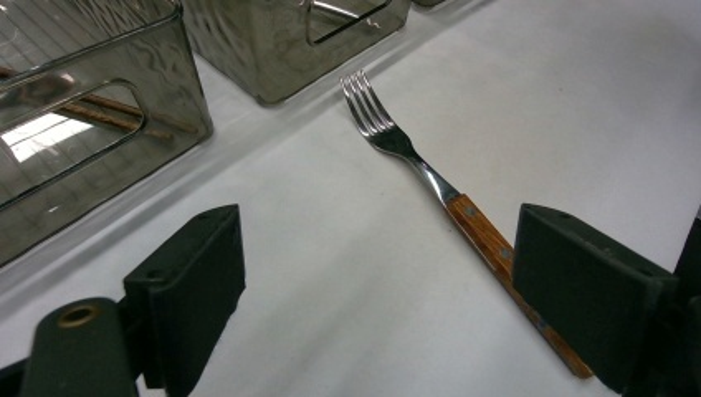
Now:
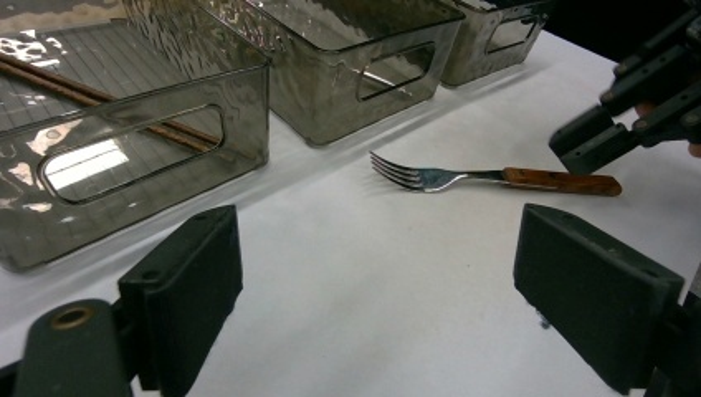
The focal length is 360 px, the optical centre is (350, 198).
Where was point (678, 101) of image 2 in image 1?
moved
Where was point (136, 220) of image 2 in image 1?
[61, 227]
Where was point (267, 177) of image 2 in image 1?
[213, 152]
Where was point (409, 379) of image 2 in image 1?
[388, 371]
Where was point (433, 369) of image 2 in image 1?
[415, 356]
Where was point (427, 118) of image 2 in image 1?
[398, 53]
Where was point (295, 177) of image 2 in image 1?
[247, 148]
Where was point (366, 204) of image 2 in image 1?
[331, 170]
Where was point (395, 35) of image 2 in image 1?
out of view
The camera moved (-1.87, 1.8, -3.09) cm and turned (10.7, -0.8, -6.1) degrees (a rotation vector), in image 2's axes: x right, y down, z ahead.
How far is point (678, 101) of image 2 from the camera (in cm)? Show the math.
Match in image 1: it moved, so can't triangulate
Estimated depth ≈ 20.7 cm
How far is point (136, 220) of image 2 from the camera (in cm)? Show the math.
Match in image 1: (61, 227)
Lens distortion: small
With the camera's turn undone = (61, 227) rotated by (-10.7, 0.8, 6.1) degrees = (57, 264)
Shift in x = 57 - 136 = -79 px
Pixels from centre = 57 - 350 = -293 px
Depth = (focal length × move right - pixels from centre × move ahead) / shift = (360 × (-1.87) - (-293) × (-3.09)) / (-79) = (-673.2 - 905.37) / (-79) = -1578.57 / (-79) = 20.0 cm
